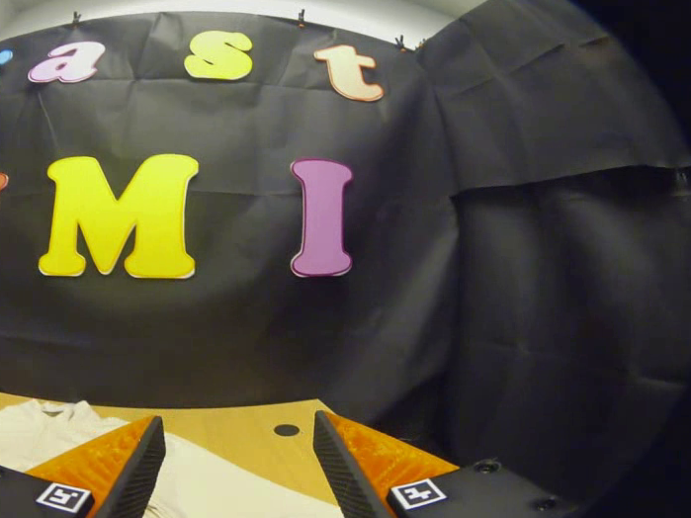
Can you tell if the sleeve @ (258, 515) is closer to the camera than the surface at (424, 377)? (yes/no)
Yes
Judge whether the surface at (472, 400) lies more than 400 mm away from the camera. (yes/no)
Yes
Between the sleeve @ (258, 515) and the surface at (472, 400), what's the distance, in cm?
The real-world distance between the sleeve @ (258, 515) and the surface at (472, 400) is approximately 62.9 cm.
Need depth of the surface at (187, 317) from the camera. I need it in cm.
The range from the camera to the surface at (187, 317) is 59.2 cm.
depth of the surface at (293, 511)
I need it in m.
The surface at (293, 511) appears at a camera distance of 0.304 m.
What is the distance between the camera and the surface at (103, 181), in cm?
The distance between the lens and the surface at (103, 181) is 51.6 cm.
